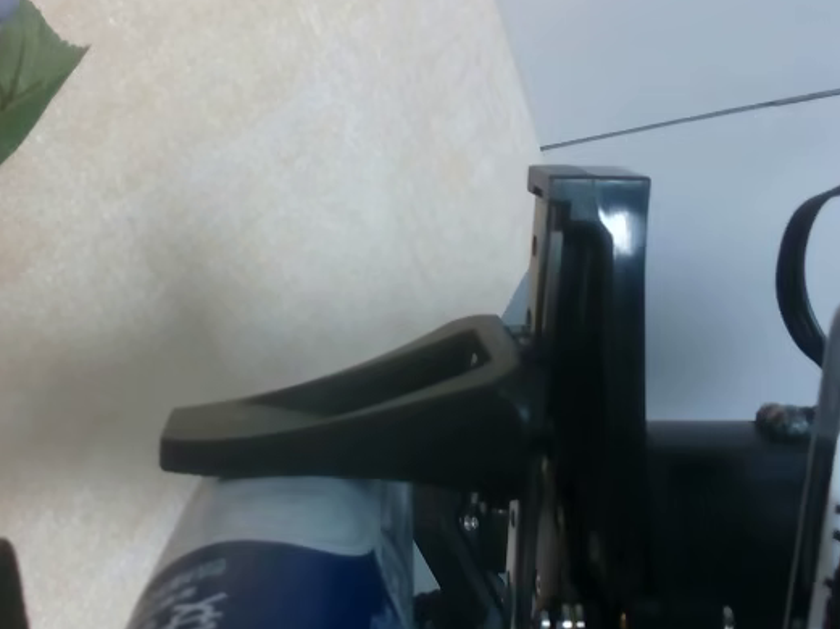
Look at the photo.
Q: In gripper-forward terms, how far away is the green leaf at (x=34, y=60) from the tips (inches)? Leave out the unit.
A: 7.8
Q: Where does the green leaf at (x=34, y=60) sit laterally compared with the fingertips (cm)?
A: left: 10.6
